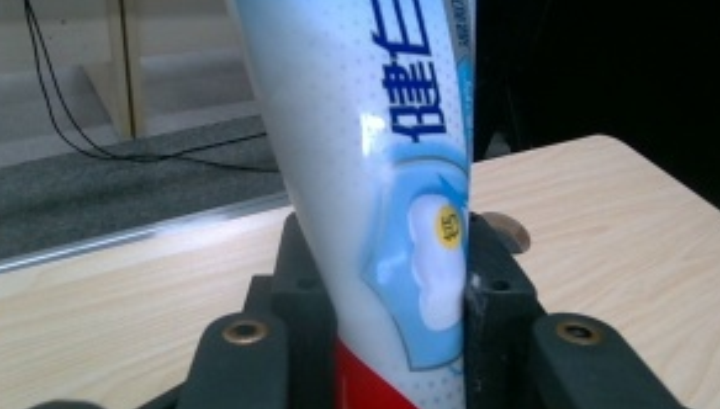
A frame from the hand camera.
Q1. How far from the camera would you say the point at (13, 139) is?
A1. Looks like 131.5 centimeters.

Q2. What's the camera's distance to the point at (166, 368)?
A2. Roughly 29.5 centimeters.

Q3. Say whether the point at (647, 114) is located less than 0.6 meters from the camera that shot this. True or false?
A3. False

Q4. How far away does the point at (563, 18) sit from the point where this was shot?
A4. Depth: 131.9 centimeters.

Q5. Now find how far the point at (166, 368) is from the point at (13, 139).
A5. ~130.7 centimeters

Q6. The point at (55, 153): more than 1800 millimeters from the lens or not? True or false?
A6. False

